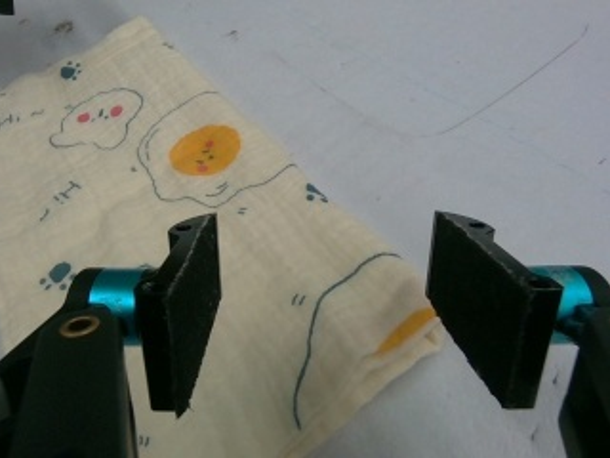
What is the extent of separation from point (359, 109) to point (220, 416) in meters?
0.159

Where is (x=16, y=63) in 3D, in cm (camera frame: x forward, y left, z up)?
(30.1, 22.0, 12.6)

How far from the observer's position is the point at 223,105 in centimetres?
23.5

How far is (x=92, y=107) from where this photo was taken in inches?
9.94

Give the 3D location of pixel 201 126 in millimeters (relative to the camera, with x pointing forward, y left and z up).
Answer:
(226, 58, 56)

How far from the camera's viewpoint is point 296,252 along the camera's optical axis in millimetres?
172

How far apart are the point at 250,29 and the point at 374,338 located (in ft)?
0.746

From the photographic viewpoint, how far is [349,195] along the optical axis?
18.6cm

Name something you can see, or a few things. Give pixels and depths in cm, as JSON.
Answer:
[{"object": "cloth", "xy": [164, 191], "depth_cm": 20.2}]

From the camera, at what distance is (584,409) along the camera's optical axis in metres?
0.066

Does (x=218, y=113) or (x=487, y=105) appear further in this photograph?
(x=218, y=113)

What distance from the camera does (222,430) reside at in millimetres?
136

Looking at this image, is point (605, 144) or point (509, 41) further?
point (509, 41)

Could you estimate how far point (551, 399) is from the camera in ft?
0.427

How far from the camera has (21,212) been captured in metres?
0.207

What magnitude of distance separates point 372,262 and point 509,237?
0.053 meters

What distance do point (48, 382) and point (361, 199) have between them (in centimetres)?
14.7

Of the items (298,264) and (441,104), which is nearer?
(298,264)
